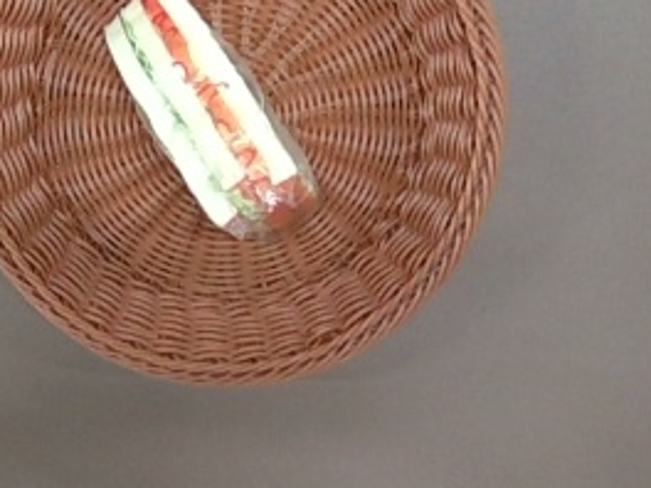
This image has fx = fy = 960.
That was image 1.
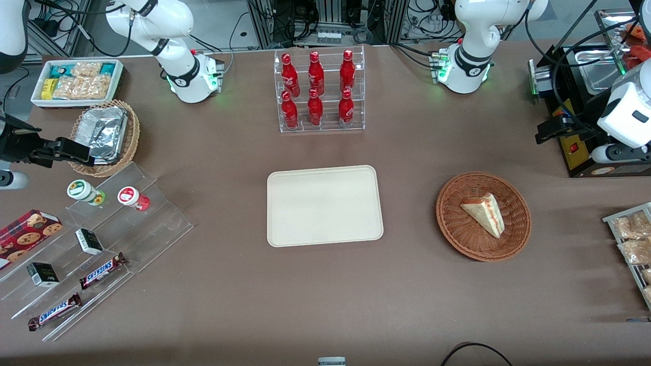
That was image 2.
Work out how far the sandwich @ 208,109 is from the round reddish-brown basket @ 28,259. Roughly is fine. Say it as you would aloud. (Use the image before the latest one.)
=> Fourteen centimetres
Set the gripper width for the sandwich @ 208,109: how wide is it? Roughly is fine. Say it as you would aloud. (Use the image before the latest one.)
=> Five centimetres
